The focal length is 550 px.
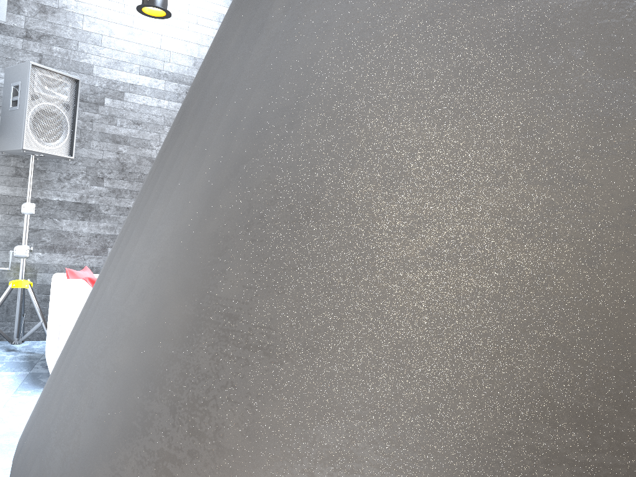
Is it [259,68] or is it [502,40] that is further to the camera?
[259,68]

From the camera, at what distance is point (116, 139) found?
520 cm

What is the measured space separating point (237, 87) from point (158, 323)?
0.14 m

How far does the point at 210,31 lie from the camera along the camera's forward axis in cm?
561

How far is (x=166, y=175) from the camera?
338mm

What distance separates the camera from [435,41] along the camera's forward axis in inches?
8.3

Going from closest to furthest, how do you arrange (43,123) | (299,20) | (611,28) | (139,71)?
(611,28)
(299,20)
(43,123)
(139,71)

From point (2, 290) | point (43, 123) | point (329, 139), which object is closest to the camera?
point (329, 139)

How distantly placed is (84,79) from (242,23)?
17.4 feet

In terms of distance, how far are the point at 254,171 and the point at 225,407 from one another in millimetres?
105

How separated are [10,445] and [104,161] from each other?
10.1 ft

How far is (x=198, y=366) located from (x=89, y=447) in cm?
8

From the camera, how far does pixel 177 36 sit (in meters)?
5.45

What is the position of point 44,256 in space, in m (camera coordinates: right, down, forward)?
(-2.45, 0.17, 4.94)

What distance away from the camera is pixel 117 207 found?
17.1 ft

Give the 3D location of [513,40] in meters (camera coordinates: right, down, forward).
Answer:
(0.07, -0.07, 0.19)

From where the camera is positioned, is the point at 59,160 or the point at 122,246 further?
the point at 59,160

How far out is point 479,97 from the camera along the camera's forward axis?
0.19 m

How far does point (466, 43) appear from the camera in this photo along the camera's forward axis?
0.20 metres

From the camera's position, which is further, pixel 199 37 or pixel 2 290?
pixel 199 37

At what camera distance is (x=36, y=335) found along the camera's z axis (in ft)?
16.2

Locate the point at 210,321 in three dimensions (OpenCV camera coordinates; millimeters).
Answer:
(-44, 35, 226)

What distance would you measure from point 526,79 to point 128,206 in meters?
5.43
